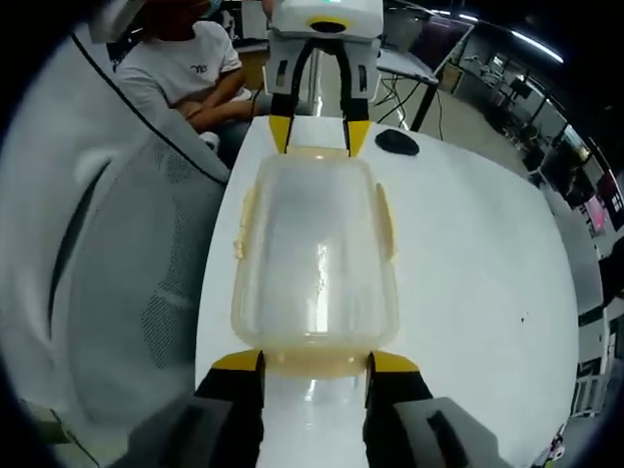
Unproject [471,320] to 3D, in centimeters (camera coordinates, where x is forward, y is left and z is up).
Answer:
(24.8, -25.8, -13.4)

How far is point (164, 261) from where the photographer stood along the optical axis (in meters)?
0.24

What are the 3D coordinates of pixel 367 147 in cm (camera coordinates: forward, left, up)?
(41.5, -11.7, 18.6)

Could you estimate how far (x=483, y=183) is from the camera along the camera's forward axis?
41.7cm

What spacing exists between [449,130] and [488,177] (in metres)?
2.15

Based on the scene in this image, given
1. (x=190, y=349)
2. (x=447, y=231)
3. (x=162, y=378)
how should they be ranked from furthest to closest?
(x=447, y=231), (x=190, y=349), (x=162, y=378)

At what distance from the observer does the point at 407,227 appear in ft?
1.05

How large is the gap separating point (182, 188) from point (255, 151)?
0.563 feet

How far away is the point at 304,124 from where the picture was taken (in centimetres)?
44.5

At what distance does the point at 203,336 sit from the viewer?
224mm

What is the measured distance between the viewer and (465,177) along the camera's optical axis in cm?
41.3

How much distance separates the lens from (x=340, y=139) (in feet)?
1.39

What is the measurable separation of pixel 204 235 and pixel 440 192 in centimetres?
45.1

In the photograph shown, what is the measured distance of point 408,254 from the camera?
29.8 centimetres

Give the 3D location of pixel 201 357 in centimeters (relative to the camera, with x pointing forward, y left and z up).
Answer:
(20.9, 14.2, -15.5)

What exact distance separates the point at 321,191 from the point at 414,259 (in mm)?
188

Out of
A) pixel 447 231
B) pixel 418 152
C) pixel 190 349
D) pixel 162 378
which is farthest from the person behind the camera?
pixel 418 152

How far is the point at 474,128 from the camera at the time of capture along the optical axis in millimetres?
2178

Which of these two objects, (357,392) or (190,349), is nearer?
(357,392)

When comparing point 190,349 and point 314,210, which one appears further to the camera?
point 190,349

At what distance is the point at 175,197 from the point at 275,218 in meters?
0.18

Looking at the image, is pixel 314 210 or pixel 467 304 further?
pixel 467 304

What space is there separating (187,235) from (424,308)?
367 millimetres
